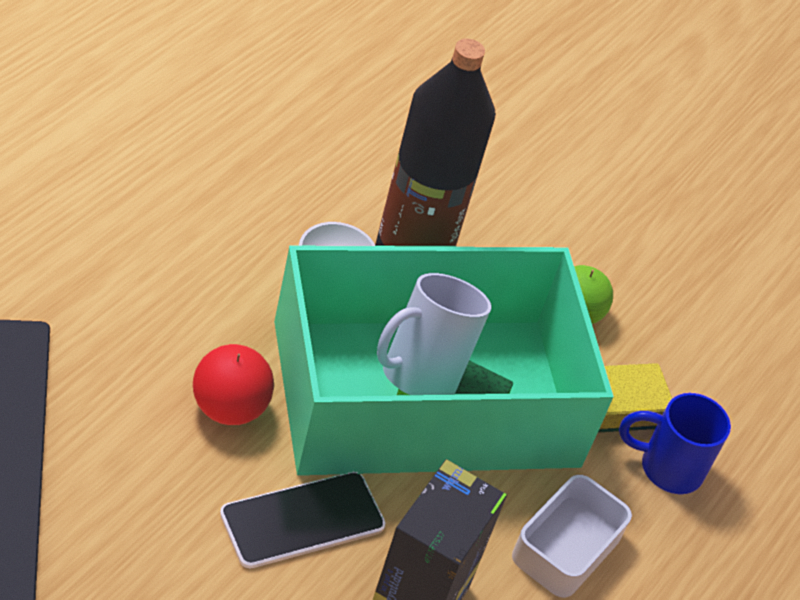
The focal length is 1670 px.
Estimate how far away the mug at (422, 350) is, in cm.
172.4
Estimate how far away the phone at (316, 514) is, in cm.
168.1
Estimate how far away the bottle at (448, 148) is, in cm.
173.0
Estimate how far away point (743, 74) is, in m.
2.22
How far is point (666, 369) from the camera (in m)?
1.85
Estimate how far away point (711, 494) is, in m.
1.74
